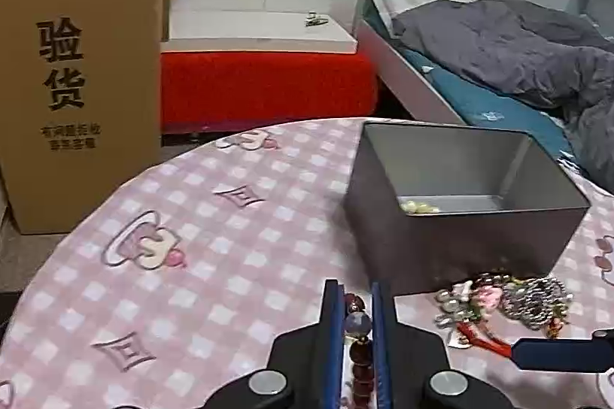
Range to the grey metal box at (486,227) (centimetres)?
26.2cm.
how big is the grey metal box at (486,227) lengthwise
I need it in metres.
0.163m.
